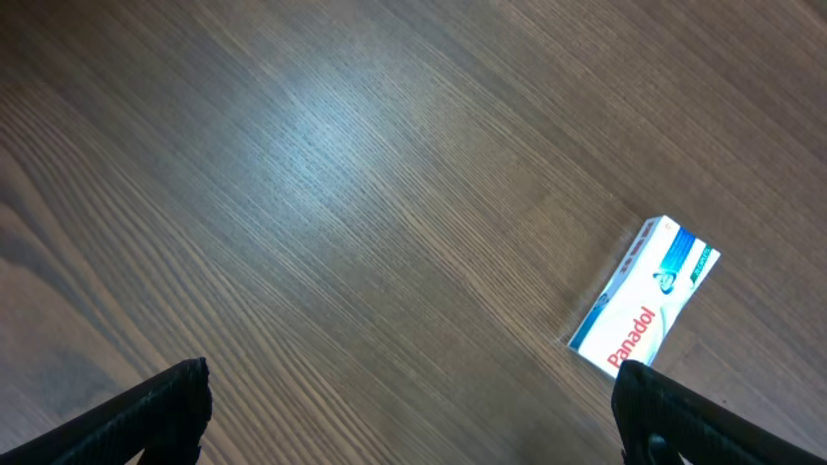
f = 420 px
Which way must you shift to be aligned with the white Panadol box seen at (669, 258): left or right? Right, judging by the image.
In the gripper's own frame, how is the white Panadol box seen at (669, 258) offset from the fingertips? Shift 18.5 cm right, 7.7 cm down and 19.1 cm forward.
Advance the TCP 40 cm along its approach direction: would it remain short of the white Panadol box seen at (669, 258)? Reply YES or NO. NO.
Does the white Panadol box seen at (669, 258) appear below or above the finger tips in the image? The white Panadol box seen at (669, 258) appears above the finger tips in the image.
